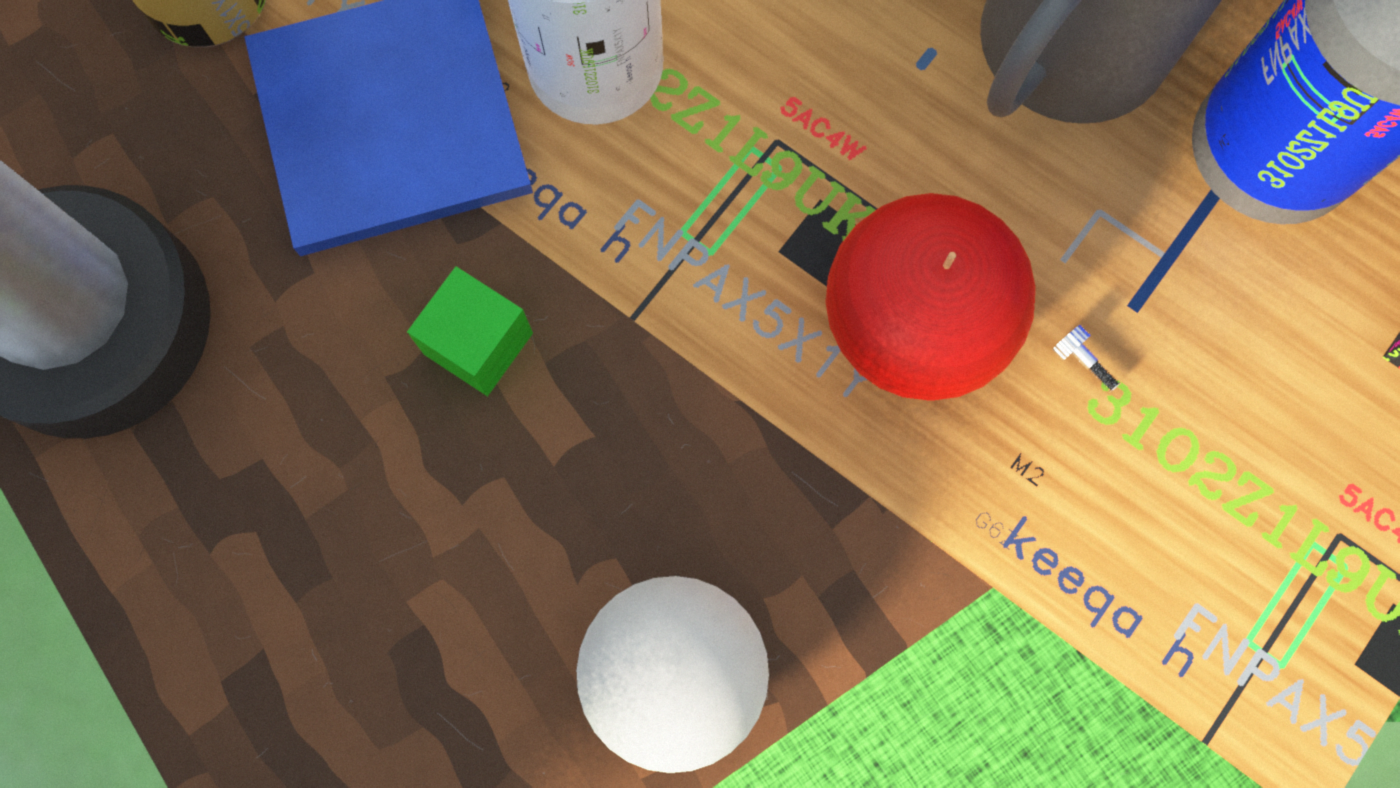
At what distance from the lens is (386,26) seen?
0.543m

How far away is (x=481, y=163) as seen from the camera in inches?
20.78

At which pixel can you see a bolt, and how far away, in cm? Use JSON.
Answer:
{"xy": [1084, 355], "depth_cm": 50.8}

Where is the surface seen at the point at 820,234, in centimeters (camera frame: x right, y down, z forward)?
(4.9, -6.5, 53.0)

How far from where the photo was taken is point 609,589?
0.496 m

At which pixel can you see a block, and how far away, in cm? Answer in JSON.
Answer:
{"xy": [471, 331], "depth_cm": 48.8}

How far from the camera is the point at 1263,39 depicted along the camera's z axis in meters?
0.474

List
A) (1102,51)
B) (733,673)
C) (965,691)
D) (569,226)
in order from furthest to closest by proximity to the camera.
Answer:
1. (965,691)
2. (569,226)
3. (1102,51)
4. (733,673)

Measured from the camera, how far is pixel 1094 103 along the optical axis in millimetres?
524

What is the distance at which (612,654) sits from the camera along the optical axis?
43.1 centimetres

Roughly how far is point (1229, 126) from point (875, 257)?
15.9cm

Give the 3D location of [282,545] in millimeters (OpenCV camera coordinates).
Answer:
(-160, 58, 500)

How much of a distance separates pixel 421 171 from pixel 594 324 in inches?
3.70

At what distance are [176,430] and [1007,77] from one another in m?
0.342

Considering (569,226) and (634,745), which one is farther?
(569,226)

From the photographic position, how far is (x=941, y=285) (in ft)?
1.479

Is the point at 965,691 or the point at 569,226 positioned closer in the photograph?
the point at 569,226

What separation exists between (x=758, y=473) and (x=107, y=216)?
266 millimetres

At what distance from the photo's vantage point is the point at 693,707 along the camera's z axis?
0.423m
